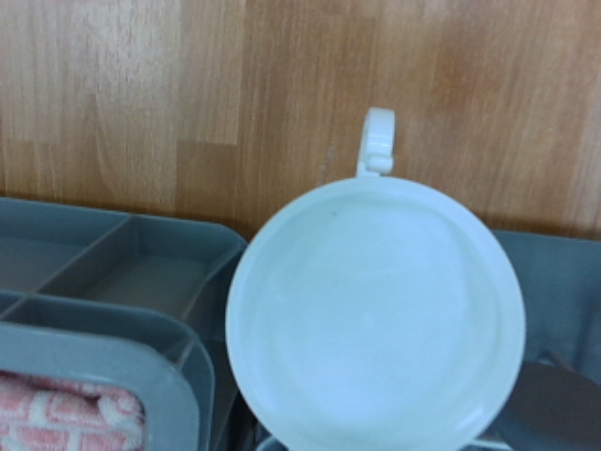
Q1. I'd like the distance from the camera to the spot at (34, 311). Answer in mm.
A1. I'd say 173 millimetres.

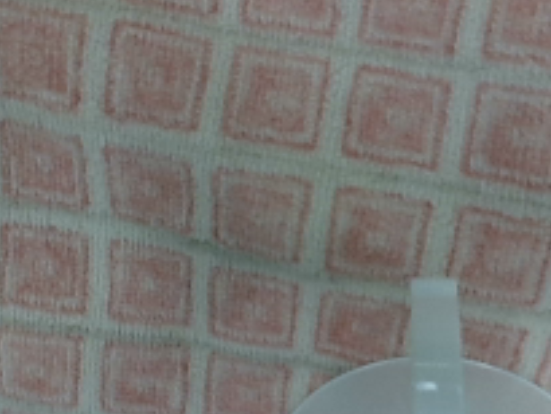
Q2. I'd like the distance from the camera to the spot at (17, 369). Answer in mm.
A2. I'd say 178 millimetres.

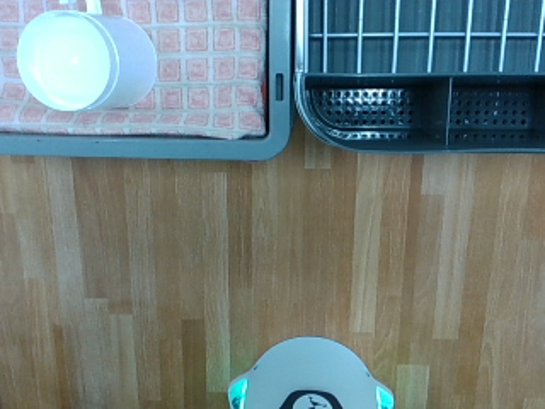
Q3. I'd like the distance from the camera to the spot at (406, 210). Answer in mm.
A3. I'd say 540 millimetres.

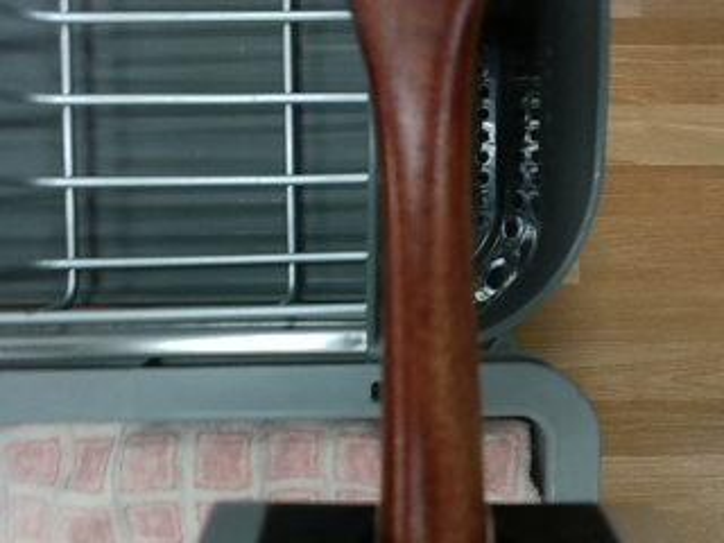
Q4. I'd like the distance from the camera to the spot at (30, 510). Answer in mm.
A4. I'd say 228 millimetres.

